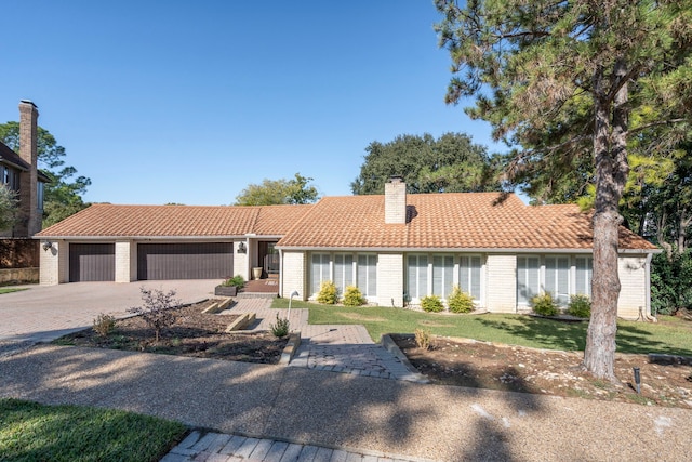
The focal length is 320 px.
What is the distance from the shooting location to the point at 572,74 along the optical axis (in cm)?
505

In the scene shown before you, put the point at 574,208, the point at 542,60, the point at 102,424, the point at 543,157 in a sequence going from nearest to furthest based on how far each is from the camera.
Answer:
1. the point at 102,424
2. the point at 542,60
3. the point at 543,157
4. the point at 574,208

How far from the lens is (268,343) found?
24.3 ft

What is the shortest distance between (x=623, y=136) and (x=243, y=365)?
8.53m

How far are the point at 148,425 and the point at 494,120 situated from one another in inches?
300

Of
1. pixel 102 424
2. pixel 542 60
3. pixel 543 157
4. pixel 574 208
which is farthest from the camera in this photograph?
pixel 574 208

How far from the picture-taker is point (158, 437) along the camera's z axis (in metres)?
3.58

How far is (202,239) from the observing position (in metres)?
20.1

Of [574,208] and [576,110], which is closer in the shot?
[576,110]

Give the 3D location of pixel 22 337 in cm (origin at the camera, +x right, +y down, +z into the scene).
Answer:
(-766, 251, 755)

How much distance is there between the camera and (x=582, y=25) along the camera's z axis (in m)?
5.45

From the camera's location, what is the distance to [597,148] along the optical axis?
249 inches

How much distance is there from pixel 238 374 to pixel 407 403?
283cm

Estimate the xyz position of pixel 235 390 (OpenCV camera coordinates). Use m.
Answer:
(-1.68, 2.41, 4.85)

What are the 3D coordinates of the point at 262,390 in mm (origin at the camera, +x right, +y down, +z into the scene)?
(-1277, 2423, 4871)

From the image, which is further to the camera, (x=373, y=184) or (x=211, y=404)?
(x=373, y=184)

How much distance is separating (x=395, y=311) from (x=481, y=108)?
8.71 metres

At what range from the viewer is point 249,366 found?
19.1 feet

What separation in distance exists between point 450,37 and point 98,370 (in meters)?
9.09

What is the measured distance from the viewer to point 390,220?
53.1 feet

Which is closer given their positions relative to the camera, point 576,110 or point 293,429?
point 293,429

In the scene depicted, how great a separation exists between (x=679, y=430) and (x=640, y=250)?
11485 mm

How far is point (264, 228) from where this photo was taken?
20812 mm
